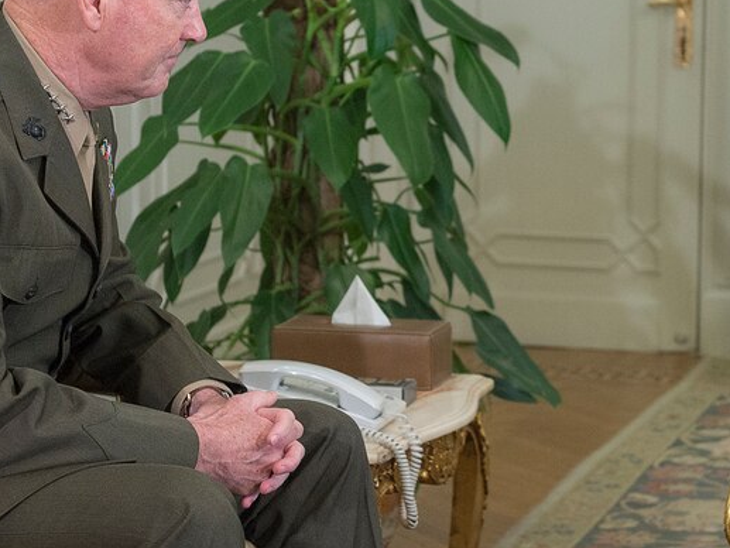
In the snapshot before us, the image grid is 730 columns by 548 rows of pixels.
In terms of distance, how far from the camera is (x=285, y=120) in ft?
11.8

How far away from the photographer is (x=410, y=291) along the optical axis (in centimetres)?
355

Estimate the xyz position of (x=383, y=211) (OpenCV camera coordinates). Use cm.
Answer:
(4, -13, 354)

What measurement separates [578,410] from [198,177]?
199 centimetres

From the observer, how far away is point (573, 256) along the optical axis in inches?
235

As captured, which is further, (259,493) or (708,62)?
(708,62)

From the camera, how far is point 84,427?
200 centimetres

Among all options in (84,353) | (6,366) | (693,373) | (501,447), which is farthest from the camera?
(693,373)

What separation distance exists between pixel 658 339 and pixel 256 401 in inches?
156

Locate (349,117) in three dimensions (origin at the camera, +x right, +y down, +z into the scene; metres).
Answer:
(-0.03, -0.32, 3.47)

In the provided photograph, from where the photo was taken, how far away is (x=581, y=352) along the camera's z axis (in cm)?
594

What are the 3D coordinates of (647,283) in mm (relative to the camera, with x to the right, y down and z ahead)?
(1008, 33, 5904)

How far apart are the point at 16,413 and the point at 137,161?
156 centimetres

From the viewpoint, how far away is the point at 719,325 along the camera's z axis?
18.9 ft

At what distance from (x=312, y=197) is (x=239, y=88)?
1.08 feet

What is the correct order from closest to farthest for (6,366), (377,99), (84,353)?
1. (6,366)
2. (84,353)
3. (377,99)

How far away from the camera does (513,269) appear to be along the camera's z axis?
604 cm

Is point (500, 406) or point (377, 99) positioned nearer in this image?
point (377, 99)

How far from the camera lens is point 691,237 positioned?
19.1 ft

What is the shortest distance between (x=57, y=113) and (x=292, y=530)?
609mm

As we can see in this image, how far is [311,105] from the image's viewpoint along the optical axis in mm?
3520

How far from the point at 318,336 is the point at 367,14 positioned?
84 cm
